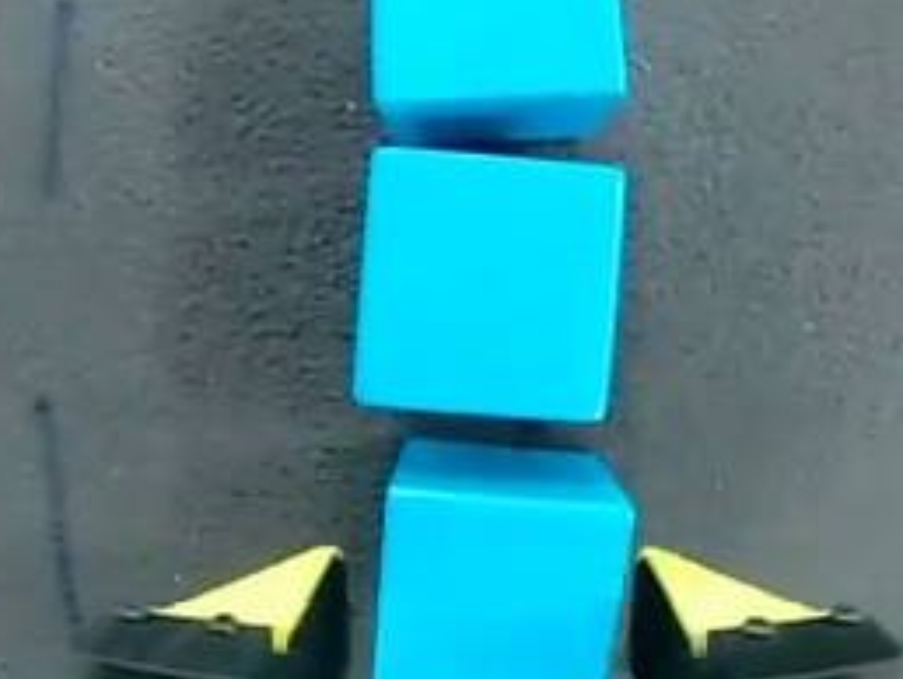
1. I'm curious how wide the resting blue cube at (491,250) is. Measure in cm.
2.9 cm
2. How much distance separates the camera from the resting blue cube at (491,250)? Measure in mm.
82 mm
